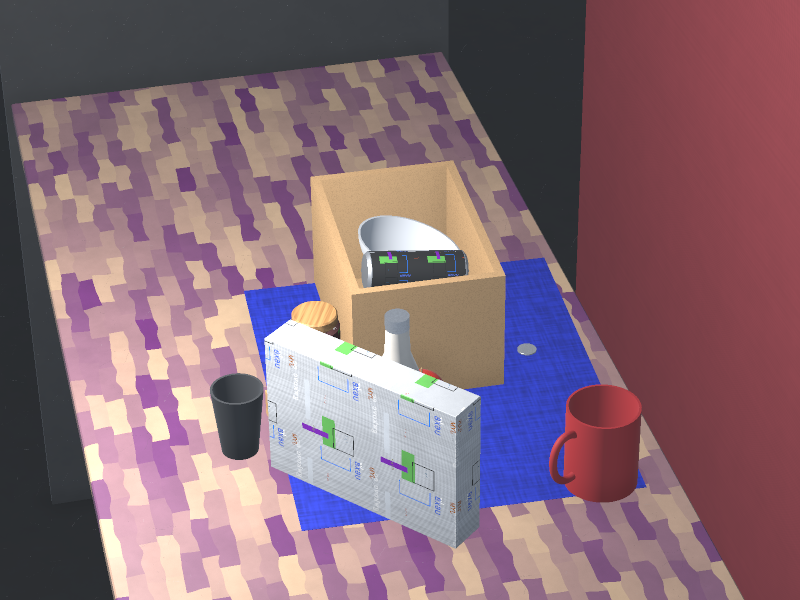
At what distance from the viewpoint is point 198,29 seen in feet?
12.246

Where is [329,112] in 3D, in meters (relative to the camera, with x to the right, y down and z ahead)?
(-0.111, -0.296, 3.692)

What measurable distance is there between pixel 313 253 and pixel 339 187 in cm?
11.4

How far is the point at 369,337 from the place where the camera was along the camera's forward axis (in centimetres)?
298.7

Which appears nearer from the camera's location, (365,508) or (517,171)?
(365,508)

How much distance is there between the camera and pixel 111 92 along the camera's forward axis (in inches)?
147.83

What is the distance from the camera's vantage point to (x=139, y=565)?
9.099 feet

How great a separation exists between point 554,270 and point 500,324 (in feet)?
1.001

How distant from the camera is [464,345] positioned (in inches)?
119.10

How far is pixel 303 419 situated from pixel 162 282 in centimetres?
51.7

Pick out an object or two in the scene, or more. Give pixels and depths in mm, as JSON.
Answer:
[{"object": "cup", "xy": [238, 414], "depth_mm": 2893}, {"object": "box", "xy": [374, 432], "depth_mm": 2781}]

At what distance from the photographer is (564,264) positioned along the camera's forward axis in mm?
4815

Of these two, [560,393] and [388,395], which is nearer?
[388,395]

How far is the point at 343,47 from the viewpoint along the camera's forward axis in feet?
12.506

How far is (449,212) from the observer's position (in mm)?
3234

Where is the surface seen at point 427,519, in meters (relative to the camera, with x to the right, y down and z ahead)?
(0.033, 0.263, 2.797)

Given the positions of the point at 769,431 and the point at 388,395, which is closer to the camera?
the point at 388,395

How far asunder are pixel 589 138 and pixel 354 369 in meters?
1.333
